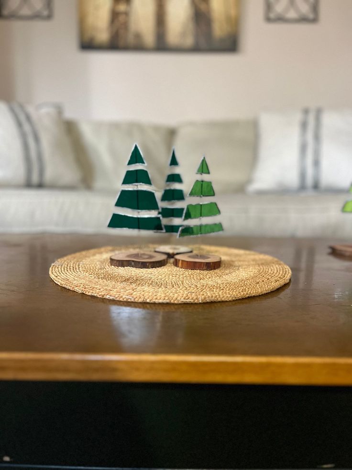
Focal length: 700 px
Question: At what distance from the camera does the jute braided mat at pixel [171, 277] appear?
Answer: 113.6 centimetres

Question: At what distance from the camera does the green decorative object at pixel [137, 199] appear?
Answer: 123.4 centimetres

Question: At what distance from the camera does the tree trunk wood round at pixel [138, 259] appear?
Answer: 121.4 centimetres

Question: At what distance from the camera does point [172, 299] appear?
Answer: 103.3 centimetres

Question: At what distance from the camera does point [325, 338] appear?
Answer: 92.4 centimetres

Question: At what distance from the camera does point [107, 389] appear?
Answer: 118.7 centimetres

